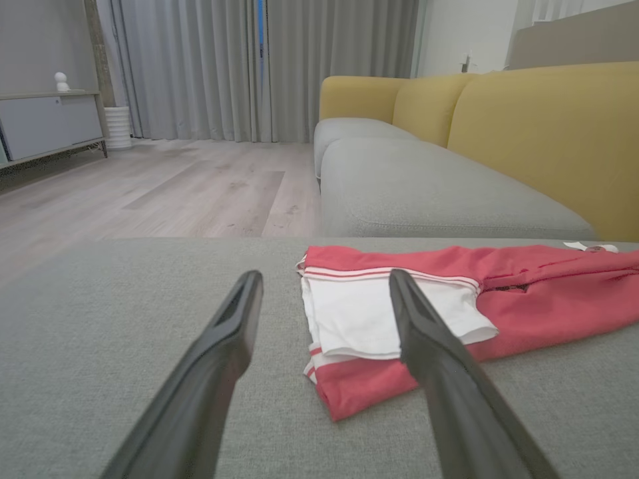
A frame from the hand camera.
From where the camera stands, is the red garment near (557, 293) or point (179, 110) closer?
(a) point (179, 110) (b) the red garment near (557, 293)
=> b
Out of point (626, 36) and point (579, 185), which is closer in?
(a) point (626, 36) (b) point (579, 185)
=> b
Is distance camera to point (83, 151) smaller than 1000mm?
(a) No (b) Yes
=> a
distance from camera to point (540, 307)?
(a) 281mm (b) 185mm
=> a
